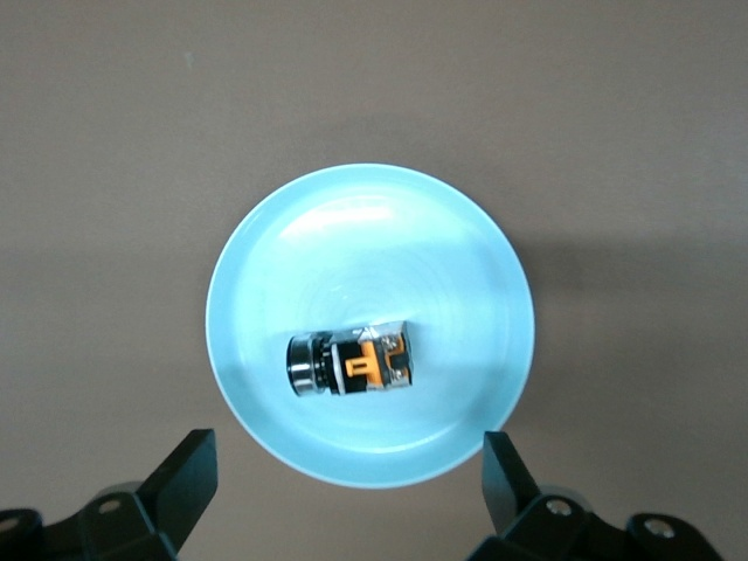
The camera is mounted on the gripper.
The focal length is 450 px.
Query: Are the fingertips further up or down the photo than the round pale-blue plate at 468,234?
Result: down
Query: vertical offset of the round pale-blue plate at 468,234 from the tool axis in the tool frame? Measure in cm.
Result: up: 8.3
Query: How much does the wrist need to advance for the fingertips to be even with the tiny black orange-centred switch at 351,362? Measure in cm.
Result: 7.7
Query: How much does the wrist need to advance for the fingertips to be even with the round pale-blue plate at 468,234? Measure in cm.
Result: 9.4
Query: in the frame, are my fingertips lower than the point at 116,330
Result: yes
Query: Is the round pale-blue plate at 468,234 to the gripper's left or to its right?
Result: right
